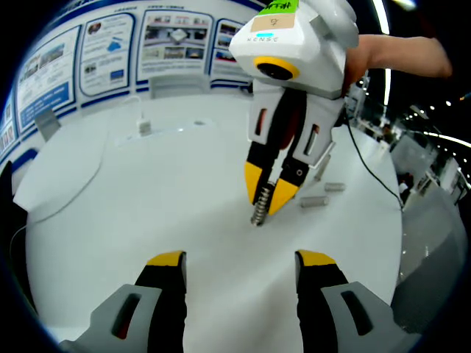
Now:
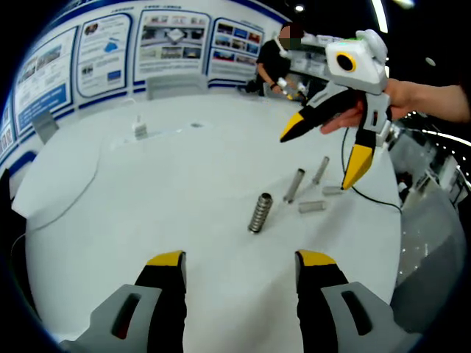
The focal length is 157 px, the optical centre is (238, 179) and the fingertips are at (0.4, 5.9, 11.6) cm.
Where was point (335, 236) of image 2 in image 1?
[337, 233]
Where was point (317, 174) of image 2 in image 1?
[319, 171]
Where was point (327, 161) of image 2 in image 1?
[328, 159]
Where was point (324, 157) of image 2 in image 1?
[326, 155]
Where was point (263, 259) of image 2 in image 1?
[264, 254]
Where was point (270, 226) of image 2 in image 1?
[272, 223]
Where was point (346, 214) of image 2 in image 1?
[348, 210]
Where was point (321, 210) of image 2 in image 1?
[323, 206]
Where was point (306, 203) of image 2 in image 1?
[308, 198]
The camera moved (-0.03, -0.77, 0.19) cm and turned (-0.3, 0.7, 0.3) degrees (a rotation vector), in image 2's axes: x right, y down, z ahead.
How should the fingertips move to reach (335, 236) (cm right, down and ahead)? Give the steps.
Same point in image 1: (337, 233)
Lens distortion: too large to triangulate
Depth ≈ 18.4 cm
Right of the camera ≈ 14.2 cm
Down from the camera ≈ 8.3 cm
Offset = (right, down, depth) − fingertips = (14.2, 8.3, 18.4) − (0.4, 5.9, 11.6) = (13.8, 2.4, 6.8) cm
Would closing now pinch that exact spot? no
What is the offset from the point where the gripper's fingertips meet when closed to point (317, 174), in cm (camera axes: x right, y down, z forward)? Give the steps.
Same point in image 1: (319, 171)
Lens distortion: small
Without the rotation = (319, 171) rotated by (0.3, -0.7, -0.3) degrees = (317, 170)
Disparity in y = 170 − 174 = -4 px, too small to triangulate
Depth ≈ 27.4 cm
Right of the camera ≈ 15.3 cm
Down from the camera ≈ -1.0 cm
Offset = (right, down, depth) − fingertips = (15.3, -1.0, 27.4) − (0.4, 5.9, 11.6) = (14.9, -6.9, 15.8) cm
Would closing now pinch that exact spot? no
